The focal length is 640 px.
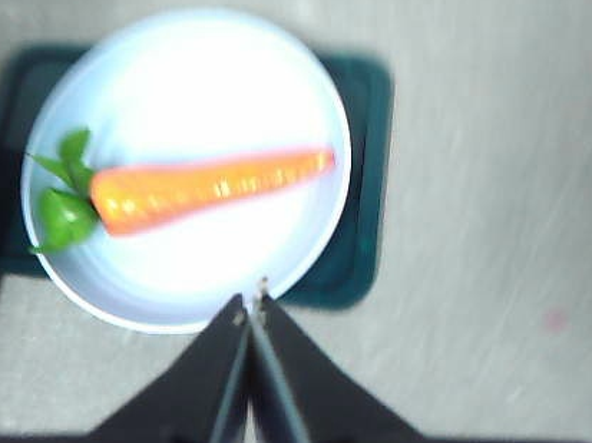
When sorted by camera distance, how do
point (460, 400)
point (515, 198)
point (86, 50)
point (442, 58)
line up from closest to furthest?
point (460, 400) < point (515, 198) < point (442, 58) < point (86, 50)

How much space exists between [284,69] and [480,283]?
0.16m

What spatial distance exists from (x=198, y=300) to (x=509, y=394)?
0.17m

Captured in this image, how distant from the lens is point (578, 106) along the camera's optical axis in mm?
372

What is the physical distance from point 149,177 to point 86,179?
4.1 cm

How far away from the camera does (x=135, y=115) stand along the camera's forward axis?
1.298 ft

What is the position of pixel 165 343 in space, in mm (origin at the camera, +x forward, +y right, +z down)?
(370, -75, 70)

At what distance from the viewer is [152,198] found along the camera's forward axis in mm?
344

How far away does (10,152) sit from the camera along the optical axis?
1.348 feet

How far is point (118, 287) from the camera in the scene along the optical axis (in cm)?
36.5

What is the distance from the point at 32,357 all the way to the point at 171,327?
102 mm

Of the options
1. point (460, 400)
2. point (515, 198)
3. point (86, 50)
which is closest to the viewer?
point (460, 400)

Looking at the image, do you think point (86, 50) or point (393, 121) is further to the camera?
point (86, 50)

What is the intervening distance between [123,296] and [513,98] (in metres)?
0.25

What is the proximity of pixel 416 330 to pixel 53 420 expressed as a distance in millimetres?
209

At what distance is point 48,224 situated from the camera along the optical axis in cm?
36.0

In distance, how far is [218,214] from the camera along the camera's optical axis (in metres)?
0.37

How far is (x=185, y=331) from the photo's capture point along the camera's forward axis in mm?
337

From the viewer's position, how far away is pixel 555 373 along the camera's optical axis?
33.8 cm

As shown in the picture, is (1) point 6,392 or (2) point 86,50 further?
(2) point 86,50

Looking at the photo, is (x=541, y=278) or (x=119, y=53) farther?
(x=119, y=53)

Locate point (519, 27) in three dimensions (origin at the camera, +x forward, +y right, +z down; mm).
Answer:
(390, 133, -115)

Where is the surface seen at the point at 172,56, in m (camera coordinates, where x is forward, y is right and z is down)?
(0.397, -0.077, -0.104)
